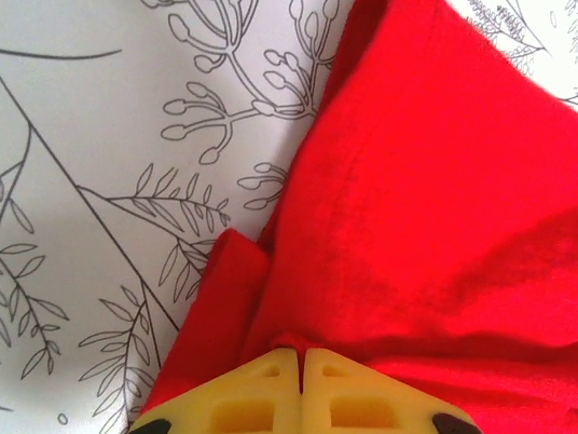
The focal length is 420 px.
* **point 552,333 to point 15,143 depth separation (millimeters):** 72
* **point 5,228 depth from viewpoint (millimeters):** 81
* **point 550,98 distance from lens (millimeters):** 132
